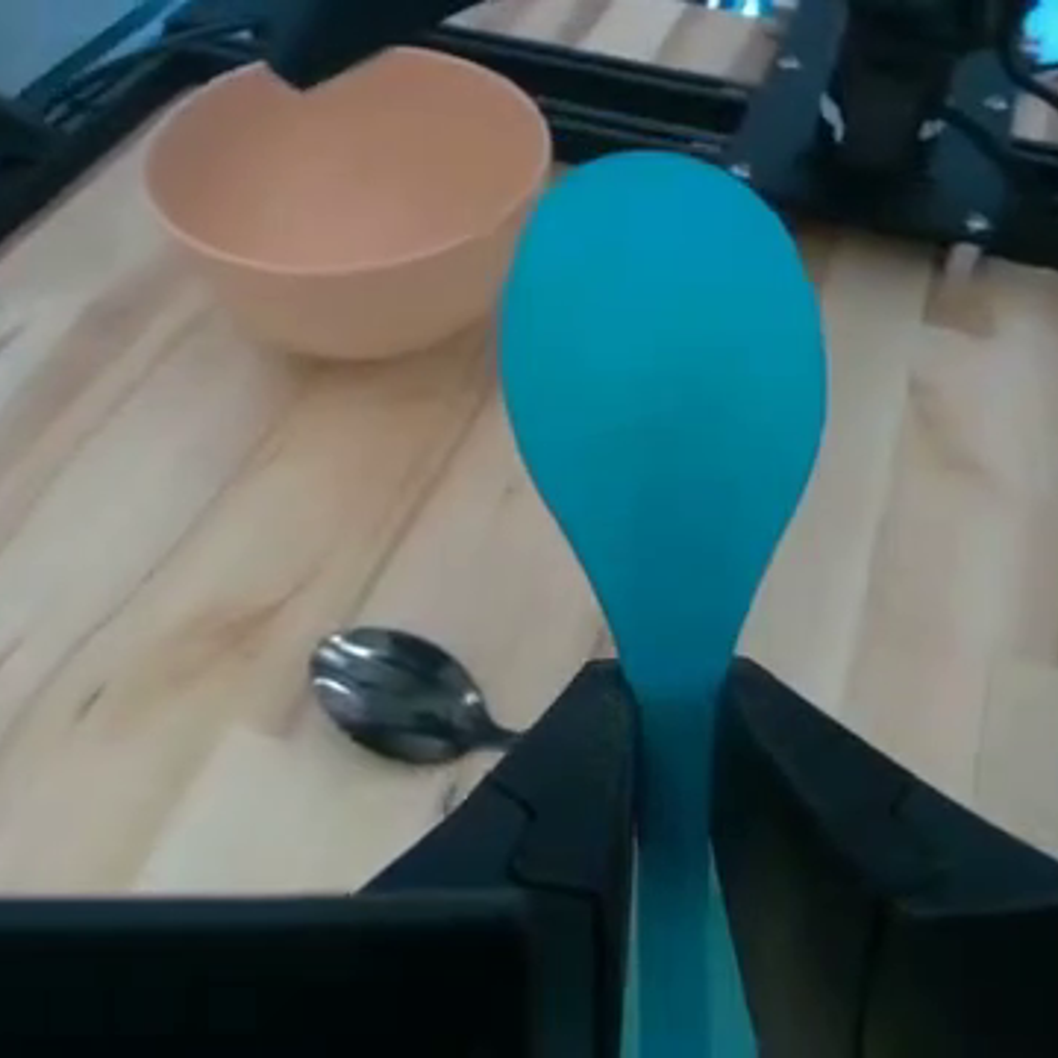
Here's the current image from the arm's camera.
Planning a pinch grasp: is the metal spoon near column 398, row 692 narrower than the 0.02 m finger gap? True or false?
False.
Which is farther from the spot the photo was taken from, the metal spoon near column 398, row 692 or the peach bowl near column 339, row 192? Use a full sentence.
Depth comparison of the metal spoon near column 398, row 692 and the peach bowl near column 339, row 192: the farther is the peach bowl.
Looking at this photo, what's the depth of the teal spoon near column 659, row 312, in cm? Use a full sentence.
From the lens, the teal spoon near column 659, row 312 is about 10.4 cm away.
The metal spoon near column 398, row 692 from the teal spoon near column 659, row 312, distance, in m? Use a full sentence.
Going straight from the metal spoon near column 398, row 692 to the teal spoon near column 659, row 312 covers 0.196 m.
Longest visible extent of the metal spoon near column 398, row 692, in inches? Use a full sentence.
The longest measurement of the metal spoon near column 398, row 692 is around 2.0 in.
